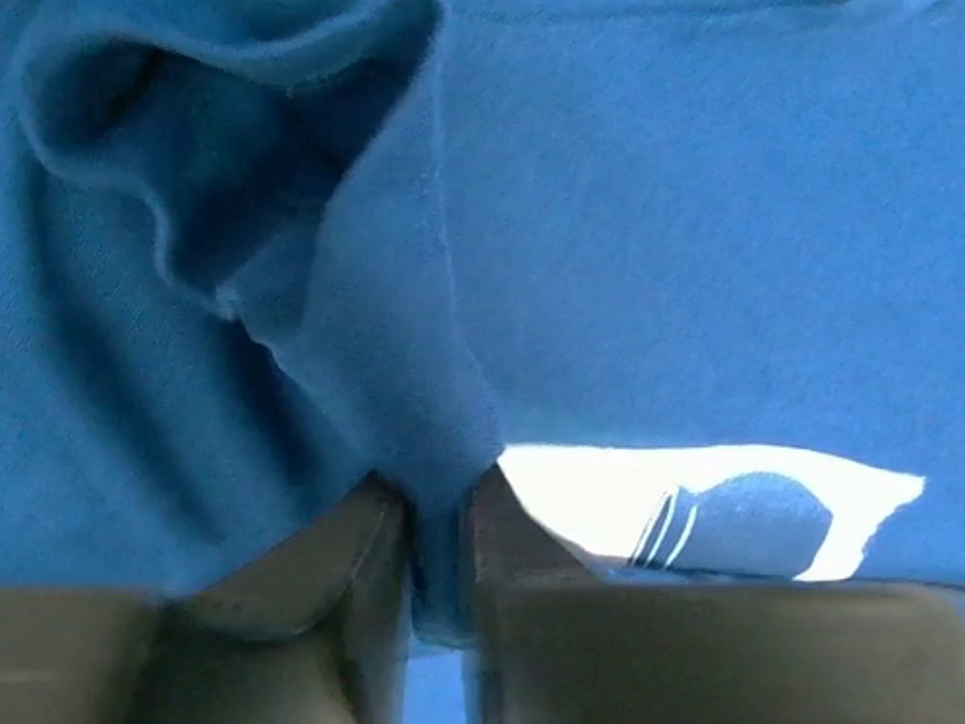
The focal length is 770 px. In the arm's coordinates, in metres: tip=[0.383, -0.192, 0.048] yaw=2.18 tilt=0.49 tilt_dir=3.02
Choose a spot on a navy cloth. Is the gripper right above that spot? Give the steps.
Navy cloth: pixel (257, 203)
Spot straight below the gripper: (400, 391)
Gap right in the picture ≈ -0.026 m
Gap up in the picture ≈ 0.046 m
Picture right, in the arm's axes = (cos(yaw), sin(yaw)) = (cos(2.18), sin(2.18)) = (-0.572, 0.820)
Picture up, in the arm's axes = (-sin(yaw), cos(yaw)) = (-0.820, -0.572)
Move = gap right × picture right + gap up × picture up = -0.026 × (-0.572, 0.820) + 0.046 × (-0.820, -0.572) = (-0.023, -0.048) m
Goal = tip + move = (0.383, -0.192) + (-0.023, -0.048) = (0.360, -0.240) m
Length of the move = √((-0.023)² + (-0.048)²) = 0.053 m
Lined up (within 0.02 m)? 0.053 ≥ 0.02, so no
